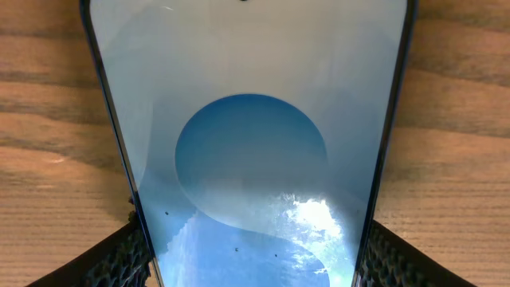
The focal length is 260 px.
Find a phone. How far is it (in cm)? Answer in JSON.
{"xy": [250, 84], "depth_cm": 6.8}
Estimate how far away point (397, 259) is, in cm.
7.5
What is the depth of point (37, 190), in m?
0.09
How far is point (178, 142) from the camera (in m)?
0.07
